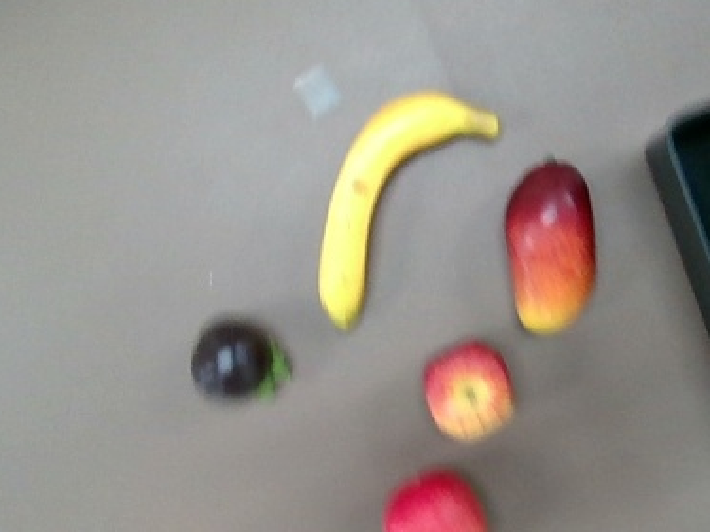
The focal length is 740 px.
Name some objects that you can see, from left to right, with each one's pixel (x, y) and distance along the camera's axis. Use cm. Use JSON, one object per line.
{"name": "yellow banana", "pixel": [404, 127], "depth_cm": 50.9}
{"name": "red apple", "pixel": [468, 389], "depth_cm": 51.4}
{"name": "red apple", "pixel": [550, 222], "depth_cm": 50.5}

